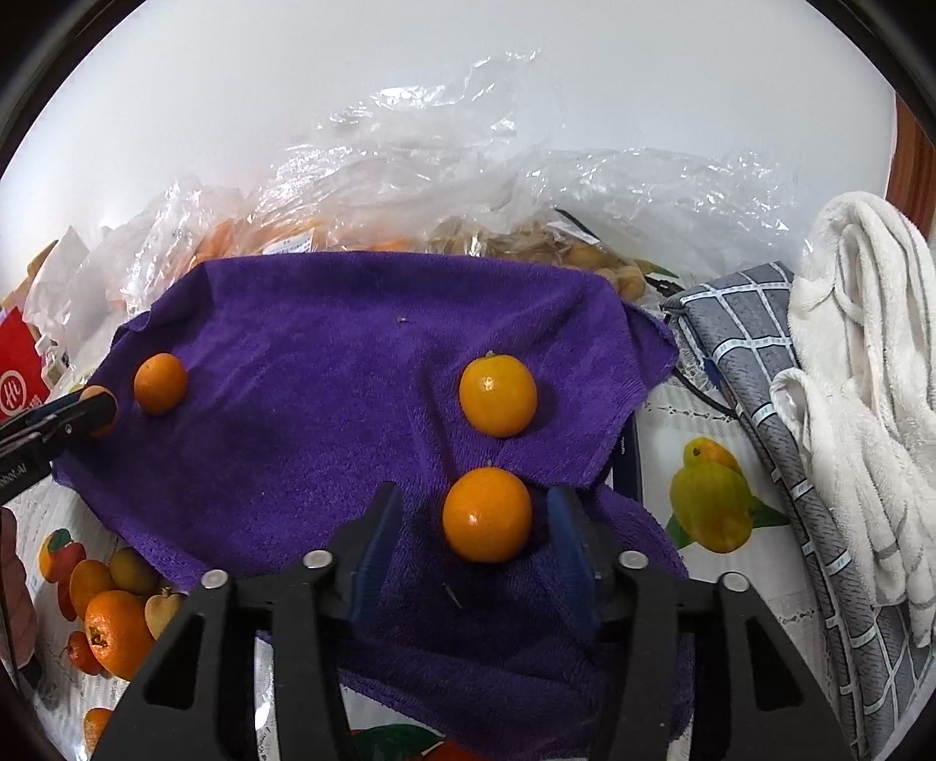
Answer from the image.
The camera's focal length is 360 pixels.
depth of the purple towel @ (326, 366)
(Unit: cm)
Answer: approx. 18.8 cm
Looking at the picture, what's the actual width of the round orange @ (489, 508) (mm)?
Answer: approx. 29 mm
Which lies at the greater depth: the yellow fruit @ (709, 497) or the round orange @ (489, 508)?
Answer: the yellow fruit
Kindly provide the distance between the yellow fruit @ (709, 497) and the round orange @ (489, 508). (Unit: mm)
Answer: approx. 111 mm
